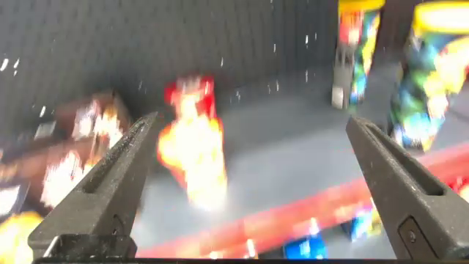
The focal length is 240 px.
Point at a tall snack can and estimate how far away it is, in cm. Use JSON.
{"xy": [359, 11], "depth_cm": 39.2}
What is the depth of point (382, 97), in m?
0.52
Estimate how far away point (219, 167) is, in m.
0.34
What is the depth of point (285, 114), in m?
0.52
